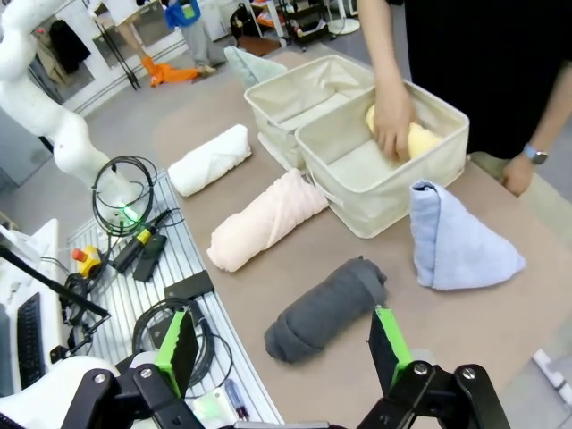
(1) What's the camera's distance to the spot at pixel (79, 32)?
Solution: 288.1 cm
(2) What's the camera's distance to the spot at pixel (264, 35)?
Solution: 328.7 cm
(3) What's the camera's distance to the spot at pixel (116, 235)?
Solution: 89.5 cm
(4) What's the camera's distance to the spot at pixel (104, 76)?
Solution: 344.8 cm
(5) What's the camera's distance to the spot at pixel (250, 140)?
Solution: 84.4 cm
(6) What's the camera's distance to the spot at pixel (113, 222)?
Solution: 94.7 cm
